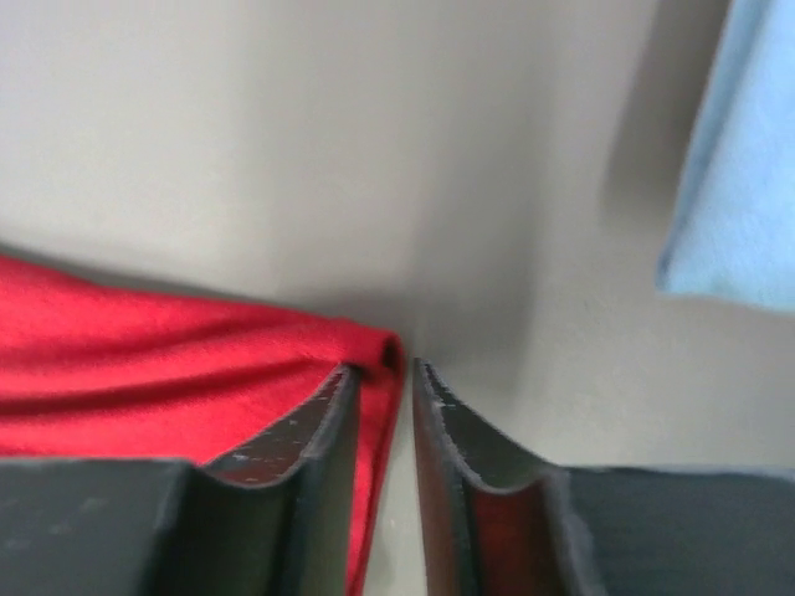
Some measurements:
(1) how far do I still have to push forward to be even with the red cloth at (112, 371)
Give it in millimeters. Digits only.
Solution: 7
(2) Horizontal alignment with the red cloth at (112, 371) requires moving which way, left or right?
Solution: left
